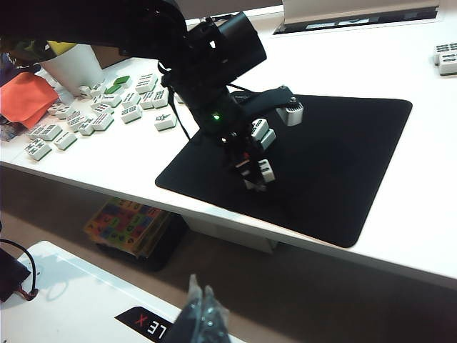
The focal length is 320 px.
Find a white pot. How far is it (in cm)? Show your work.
Position in the image: (75, 68)
Endpoints: (57, 80), (96, 60)
Apparent span = √((96 - 57)² + (80 - 60)²) = 44 px
Real span ≈ 13.0 cm
Distance = focal length × real span / apparent span = 320 × 13.0 / 44 = 94.5 cm
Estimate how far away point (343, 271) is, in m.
1.126
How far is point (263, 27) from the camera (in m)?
0.919
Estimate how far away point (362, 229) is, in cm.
39.7
